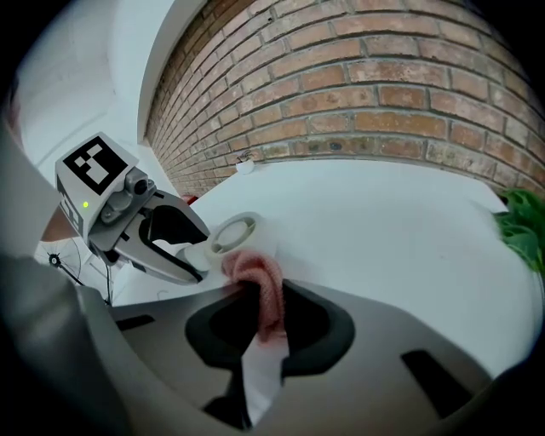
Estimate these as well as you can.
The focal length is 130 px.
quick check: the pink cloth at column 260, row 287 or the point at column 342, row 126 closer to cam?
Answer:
pink cloth at column 260, row 287
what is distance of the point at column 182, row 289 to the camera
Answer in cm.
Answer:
13.6
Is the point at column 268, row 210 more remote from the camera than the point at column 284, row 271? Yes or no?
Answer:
yes
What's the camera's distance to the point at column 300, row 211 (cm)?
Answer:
19.2
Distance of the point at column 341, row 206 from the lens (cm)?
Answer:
17.4
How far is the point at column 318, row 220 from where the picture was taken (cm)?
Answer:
16.7
